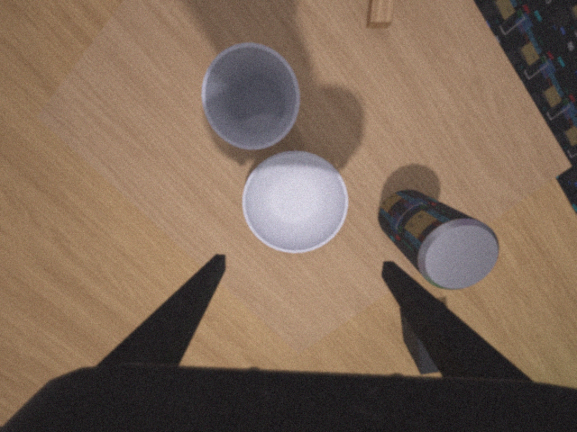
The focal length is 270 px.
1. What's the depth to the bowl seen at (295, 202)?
32.9 cm.
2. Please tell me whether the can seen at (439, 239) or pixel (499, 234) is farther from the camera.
Pixel (499, 234).
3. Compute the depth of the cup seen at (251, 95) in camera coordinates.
29.4 cm.
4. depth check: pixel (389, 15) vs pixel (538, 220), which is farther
Pixel (538, 220).
